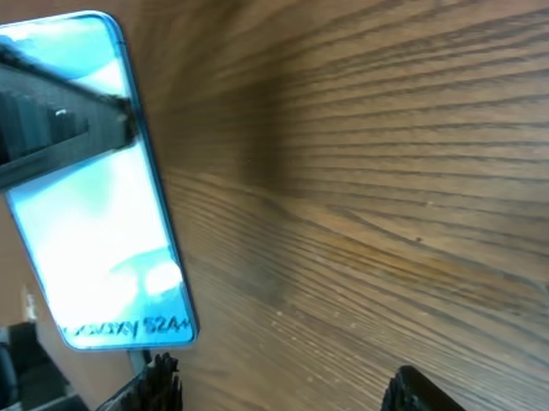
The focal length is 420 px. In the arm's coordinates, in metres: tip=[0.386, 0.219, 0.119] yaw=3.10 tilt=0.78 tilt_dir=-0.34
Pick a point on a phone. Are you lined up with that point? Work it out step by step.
Phone: pixel (90, 211)
Where the gripper would land if lowered vertically: (495, 266)
Error right in the image: about -0.139 m
Error up in the image: about 0.021 m
Image right, in the arm's axes = (cos(yaw), sin(yaw)) = (cos(3.10), sin(3.10)) = (-0.999, 0.042)
Image up, in the arm's axes = (-sin(yaw), cos(yaw)) = (-0.042, -0.999)
Move = error right * image right + error up * image up = -0.139 * (-0.999, 0.042) + 0.021 * (-0.042, -0.999) = (0.138, -0.027) m
New position = tip + move = (0.386, 0.219) + (0.138, -0.027) = (0.524, 0.192) m
Distance to move = sqrt(0.138^2 + (-0.027)^2) = 0.141 m
Lined up (within 0.02 m)? 0.141 >= 0.02, so no
